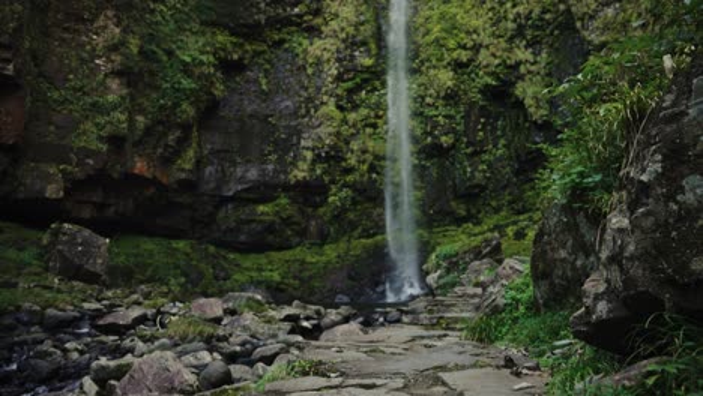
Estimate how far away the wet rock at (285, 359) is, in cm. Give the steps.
Edge pixels: (272, 362), (296, 357)
Actual size ≈ 26.8 cm
Size in pixels = √((296 − 272)² + (362 − 357)²) = 25 px
Focal length ≈ 560 px
Depth = focal length × actual size ÷ size in pixels = 560 × 26.8 ÷ 25 = 600.3 cm
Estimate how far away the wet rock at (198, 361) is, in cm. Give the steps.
Edge pixels: (182, 363), (212, 356)
Actual size ≈ 37.2 cm
Size in pixels = √((212 − 182)² + (363 − 356)²) = 31 px
Depth = focal length × actual size ÷ size in pixels = 560 × 37.2 ÷ 31 = 672.0 cm
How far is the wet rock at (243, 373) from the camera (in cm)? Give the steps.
Edge pixels: (231, 373), (254, 373)
Actual size ≈ 22.8 cm
Size in pixels = 254 − 231 = 23 px
Depth = focal length × actual size ÷ size in pixels = 560 × 22.8 ÷ 23 = 555.1 cm
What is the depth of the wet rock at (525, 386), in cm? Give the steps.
Edge pixels: (512, 388), (534, 384)
Actual size ≈ 13.6 cm
Size in pixels = √((534 − 512)² + (388 − 384)²) = 22 px
Depth = focal length × actual size ÷ size in pixels = 560 × 13.6 ÷ 22 = 346.2 cm
